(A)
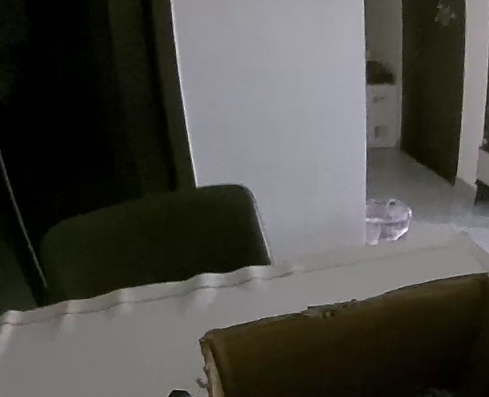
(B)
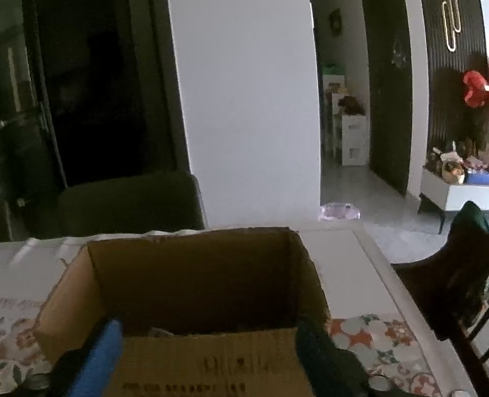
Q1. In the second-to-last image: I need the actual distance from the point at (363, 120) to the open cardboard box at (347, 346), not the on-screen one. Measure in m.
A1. Around 1.18 meters

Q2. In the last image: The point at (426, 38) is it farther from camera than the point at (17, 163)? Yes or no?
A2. Yes

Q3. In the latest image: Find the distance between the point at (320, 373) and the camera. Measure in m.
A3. Around 0.09 meters

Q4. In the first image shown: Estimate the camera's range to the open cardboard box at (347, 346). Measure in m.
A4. Around 0.27 meters

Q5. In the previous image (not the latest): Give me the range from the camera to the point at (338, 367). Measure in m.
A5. Around 0.28 meters

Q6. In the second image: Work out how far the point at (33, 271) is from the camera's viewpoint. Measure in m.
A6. Around 0.53 meters

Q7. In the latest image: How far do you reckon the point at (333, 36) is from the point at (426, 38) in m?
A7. Around 2.13 meters

